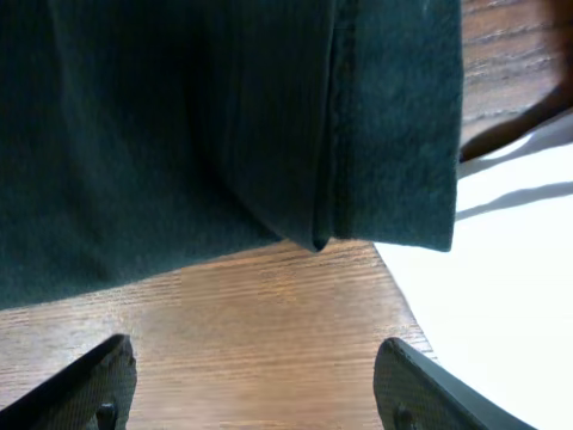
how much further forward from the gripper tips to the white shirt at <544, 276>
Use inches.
0.5

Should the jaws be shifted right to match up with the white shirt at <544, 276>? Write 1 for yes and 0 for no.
1

